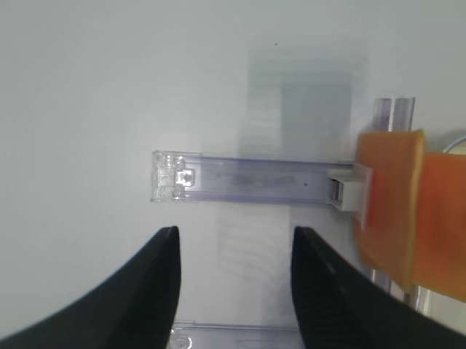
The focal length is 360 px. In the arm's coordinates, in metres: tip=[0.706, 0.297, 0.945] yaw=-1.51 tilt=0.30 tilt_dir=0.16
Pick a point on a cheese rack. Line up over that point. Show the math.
Cheese rack: pixel (247, 179)
Going straight down, the gripper lands at: (239, 178)
Error right in the image: about 0.007 m
Error up in the image: about 0.000 m
Image right, in the arm's axes = (cos(yaw), sin(yaw)) = (cos(-1.51), sin(-1.51)) = (0.061, -0.998)
Image up, in the arm's axes = (-sin(yaw), cos(yaw)) = (0.998, 0.061)
Move = error right * image right + error up * image up = 0.007 * (0.061, -0.998) + 0.000 * (0.998, 0.061) = (0.000, -0.007) m
New position = tip + move = (0.706, 0.297) + (0.000, -0.007) = (0.706, 0.290) m
Length of the move = sqrt(0.000^2 + (-0.007)^2) = 0.007 m
Lined up before moving (within 0.02 m)? 0.007 < 0.02, so yes
